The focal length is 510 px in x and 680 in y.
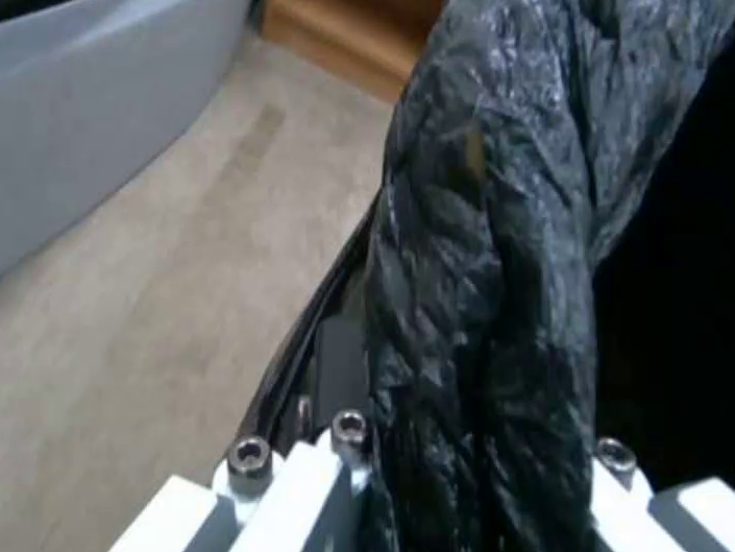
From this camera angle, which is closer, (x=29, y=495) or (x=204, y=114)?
(x=29, y=495)

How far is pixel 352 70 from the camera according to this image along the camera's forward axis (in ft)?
3.588

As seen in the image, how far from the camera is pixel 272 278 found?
0.669 meters

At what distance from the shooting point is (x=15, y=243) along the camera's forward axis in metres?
0.515

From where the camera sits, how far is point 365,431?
0.090 metres

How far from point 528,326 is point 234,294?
578 mm

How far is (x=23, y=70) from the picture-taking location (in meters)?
0.453

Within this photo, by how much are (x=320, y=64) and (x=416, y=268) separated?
1069 millimetres

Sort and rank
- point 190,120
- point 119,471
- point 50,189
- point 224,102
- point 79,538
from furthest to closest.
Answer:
1. point 224,102
2. point 190,120
3. point 50,189
4. point 119,471
5. point 79,538

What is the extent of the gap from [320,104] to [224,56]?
196mm

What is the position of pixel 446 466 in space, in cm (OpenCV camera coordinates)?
(1.2, 2.2, 7.9)

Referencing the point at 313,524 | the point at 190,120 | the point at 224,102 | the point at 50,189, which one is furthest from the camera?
the point at 224,102

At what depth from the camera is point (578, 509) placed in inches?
2.92

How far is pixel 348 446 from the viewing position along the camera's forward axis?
88 mm

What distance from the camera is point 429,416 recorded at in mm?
81

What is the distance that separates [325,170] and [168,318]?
37.9 cm

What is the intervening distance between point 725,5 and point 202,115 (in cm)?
81.3

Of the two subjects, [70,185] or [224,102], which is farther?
[224,102]

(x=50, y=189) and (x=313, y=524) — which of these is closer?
(x=313, y=524)

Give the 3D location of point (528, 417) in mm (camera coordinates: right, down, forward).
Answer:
(24, 16, 78)

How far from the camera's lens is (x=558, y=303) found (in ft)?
0.263

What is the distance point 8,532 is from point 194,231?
34.9cm

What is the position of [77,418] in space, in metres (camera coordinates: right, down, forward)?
(-0.272, 0.101, 0.462)
